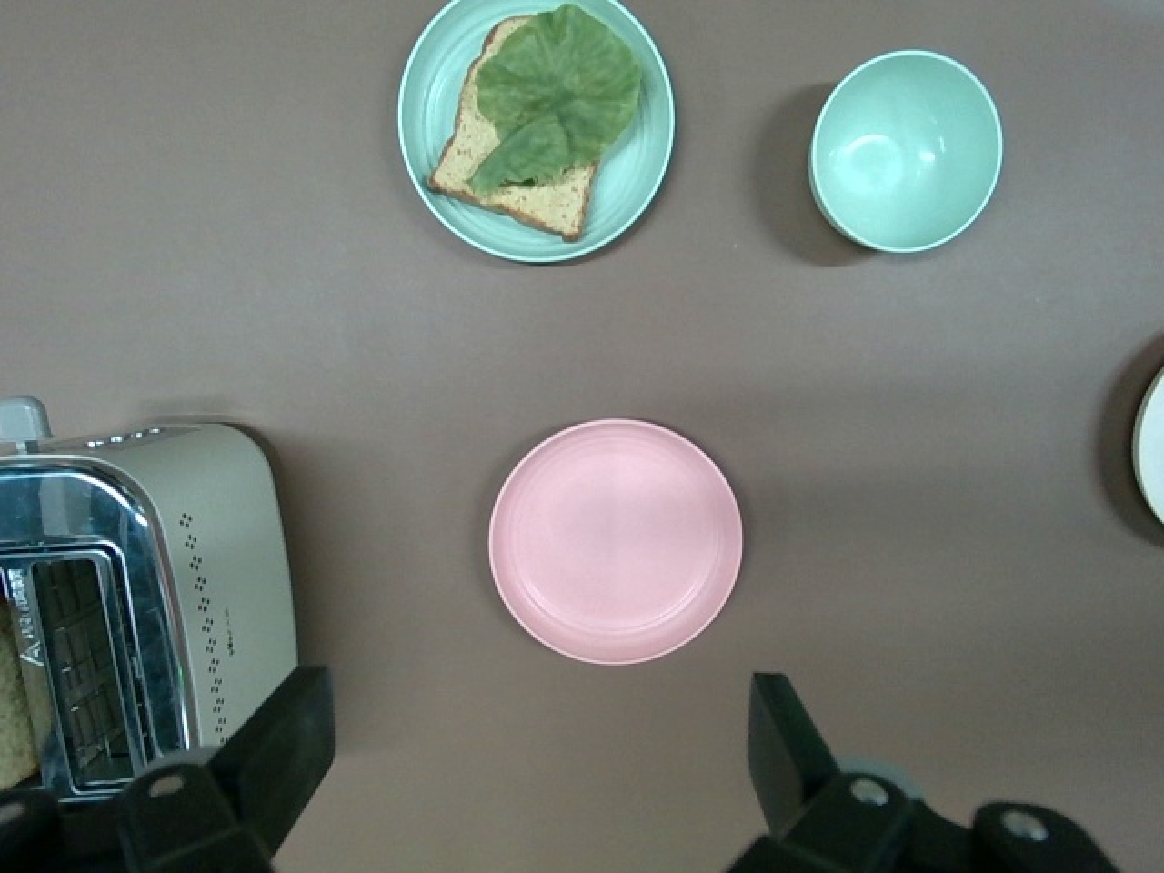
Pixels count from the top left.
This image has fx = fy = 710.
Q1. What 3D move in camera directions (left/right, up/down, forward/back) takes the pink plate at x=615, y=531 to the position of the blue plate at x=632, y=171? [centimeters]
A1. 1.1cm right; 27.6cm up; 4.7cm back

Q2. Does the pink plate at x=615, y=531 come in narrower than 30cm? (Y/N)
A2. Y

